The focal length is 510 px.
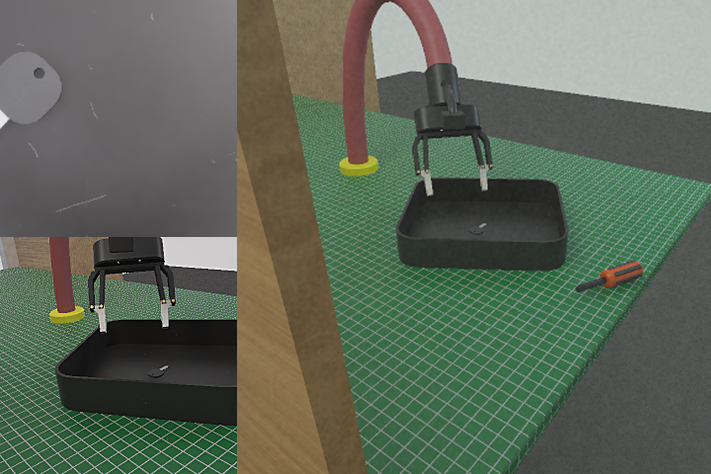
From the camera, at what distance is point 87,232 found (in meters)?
0.190

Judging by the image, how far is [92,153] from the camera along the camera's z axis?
18.9 centimetres

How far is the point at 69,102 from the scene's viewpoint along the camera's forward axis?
18.9cm

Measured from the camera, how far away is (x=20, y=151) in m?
0.189

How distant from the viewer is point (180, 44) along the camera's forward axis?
188 mm

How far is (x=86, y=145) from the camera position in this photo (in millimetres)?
189

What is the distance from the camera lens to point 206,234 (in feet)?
0.621
